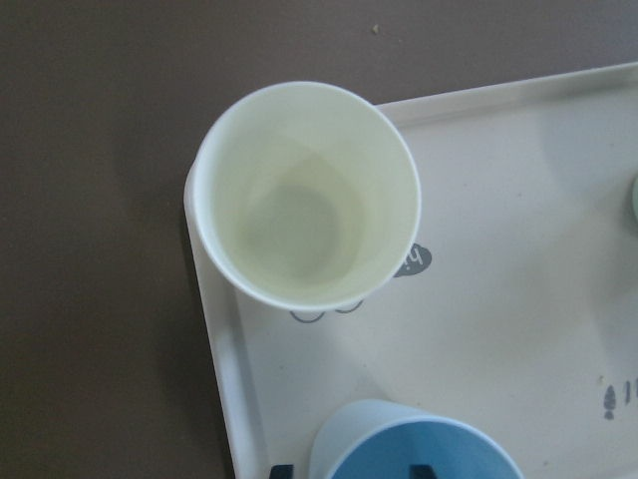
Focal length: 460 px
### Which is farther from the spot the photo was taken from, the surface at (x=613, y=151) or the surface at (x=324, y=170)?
The surface at (x=613, y=151)

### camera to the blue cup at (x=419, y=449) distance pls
0.211 metres

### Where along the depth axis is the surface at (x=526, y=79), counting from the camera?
0.266 metres

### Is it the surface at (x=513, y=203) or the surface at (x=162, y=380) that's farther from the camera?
The surface at (x=513, y=203)

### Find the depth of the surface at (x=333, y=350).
0.231 metres

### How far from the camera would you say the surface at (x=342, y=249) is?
0.230 metres

